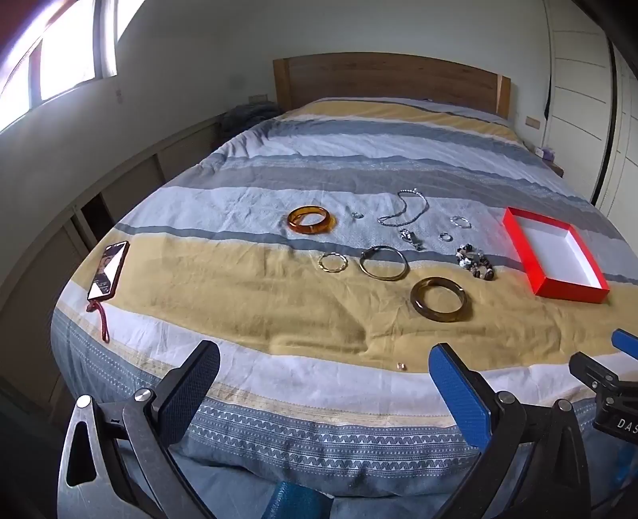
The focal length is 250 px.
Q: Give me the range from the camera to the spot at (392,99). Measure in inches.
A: Around 48 in.
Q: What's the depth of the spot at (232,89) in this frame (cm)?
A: Around 154 cm.
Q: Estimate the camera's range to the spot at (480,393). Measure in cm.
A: Around 6 cm.
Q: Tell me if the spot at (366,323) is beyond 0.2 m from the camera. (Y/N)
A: Y.
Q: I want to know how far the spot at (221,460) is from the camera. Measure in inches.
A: Around 6 in.
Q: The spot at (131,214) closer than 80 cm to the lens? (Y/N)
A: Y.
